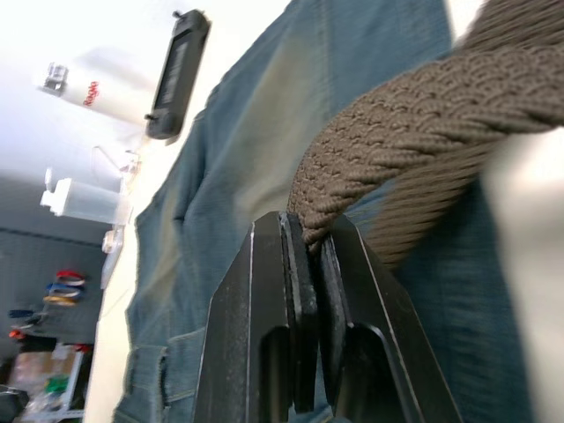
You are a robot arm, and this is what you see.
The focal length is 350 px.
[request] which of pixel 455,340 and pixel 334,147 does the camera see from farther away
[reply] Pixel 455,340.
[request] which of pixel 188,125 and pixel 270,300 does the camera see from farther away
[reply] Pixel 188,125.
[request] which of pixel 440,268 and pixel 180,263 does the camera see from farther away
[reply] Pixel 180,263.
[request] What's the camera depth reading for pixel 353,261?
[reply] 6.6 centimeters.
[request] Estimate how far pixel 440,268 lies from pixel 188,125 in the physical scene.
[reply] 46.0 centimeters.
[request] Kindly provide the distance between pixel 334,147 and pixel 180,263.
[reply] 30.1 centimeters.
